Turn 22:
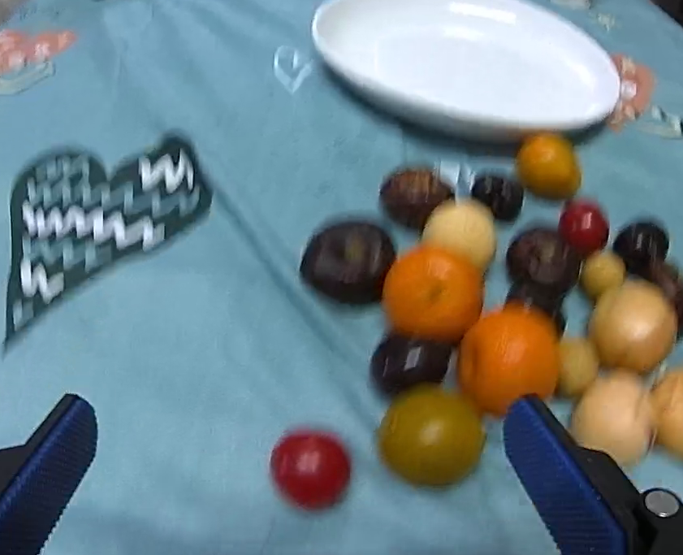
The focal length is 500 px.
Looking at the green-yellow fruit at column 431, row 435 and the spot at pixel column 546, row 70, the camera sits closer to the green-yellow fruit at column 431, row 435.
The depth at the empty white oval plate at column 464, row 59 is 15.2 inches.
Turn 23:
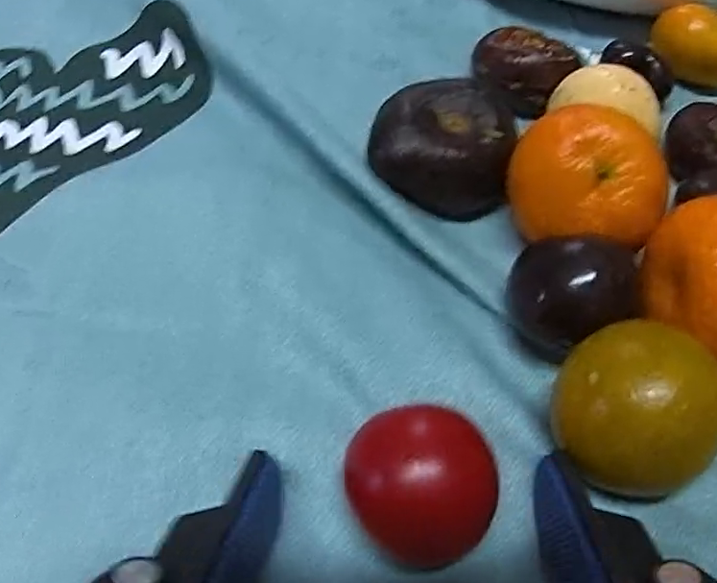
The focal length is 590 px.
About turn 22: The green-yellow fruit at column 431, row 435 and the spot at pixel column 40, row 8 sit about 25.7 inches from each other.
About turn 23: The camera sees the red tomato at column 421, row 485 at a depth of 3.9 inches.
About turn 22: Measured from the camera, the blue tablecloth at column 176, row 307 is 9.2 inches away.
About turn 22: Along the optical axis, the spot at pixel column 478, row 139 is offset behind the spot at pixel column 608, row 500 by 9.9 inches.
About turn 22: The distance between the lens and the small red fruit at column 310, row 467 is 6.5 inches.
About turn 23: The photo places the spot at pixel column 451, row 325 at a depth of 5.7 inches.
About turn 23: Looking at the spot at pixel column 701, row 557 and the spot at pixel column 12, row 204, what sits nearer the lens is the spot at pixel column 701, row 557.
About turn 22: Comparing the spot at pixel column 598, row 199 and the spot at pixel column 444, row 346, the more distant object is the spot at pixel column 598, row 199.
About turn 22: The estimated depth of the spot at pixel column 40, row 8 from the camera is 19.0 inches.
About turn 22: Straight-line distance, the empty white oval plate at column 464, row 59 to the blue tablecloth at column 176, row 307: 12.3 inches.
